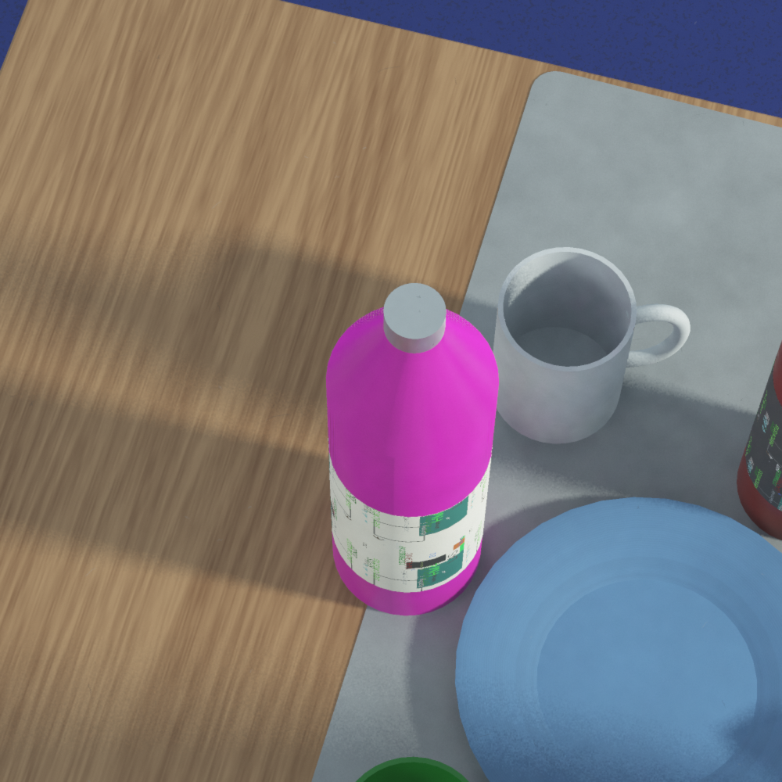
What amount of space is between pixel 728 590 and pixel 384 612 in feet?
0.66

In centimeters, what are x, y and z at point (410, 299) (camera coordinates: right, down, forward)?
(1.0, -4.4, 120.6)

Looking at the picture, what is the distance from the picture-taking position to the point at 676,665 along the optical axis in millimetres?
1451

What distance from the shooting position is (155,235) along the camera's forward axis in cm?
157.2

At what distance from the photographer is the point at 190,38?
163.3cm

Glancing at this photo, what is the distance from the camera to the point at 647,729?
1435 mm

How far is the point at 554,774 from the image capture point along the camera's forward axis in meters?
1.42

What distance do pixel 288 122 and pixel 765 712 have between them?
1.587ft

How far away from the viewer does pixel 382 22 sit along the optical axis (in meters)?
2.57

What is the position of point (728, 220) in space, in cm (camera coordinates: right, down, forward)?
(21.2, -10.7, 157.8)

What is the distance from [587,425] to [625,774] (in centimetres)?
21.1

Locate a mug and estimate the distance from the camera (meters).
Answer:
(570, 330), 1.541 meters

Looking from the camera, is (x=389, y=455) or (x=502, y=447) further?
(x=502, y=447)

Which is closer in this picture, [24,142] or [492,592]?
[492,592]

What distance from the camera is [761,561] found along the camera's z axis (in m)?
1.47

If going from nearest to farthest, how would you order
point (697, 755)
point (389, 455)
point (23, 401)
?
point (389, 455) < point (697, 755) < point (23, 401)

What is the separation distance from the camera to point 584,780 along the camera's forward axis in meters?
1.42

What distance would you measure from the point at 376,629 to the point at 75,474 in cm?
20.5
